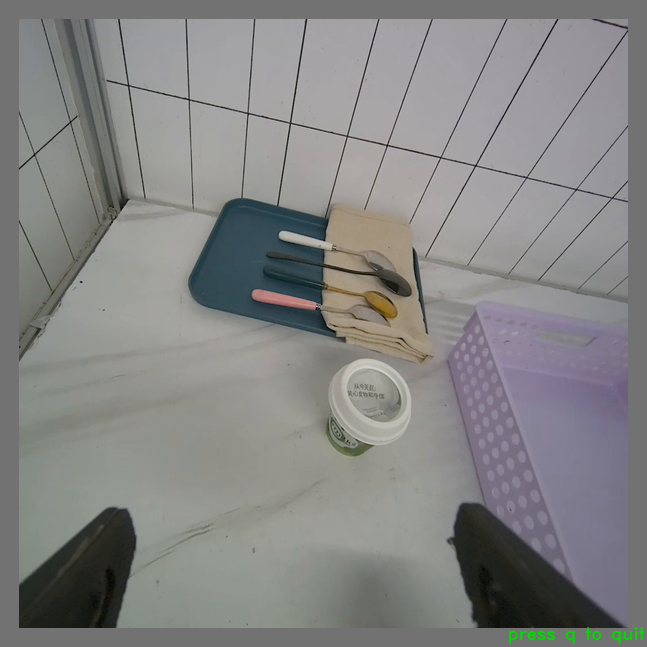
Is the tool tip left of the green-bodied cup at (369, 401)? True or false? true
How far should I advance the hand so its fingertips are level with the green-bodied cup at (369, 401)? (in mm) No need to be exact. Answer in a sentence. Along where the gripper points, the separation between its tips and the green-bodied cup at (369, 401) is 179 millimetres.
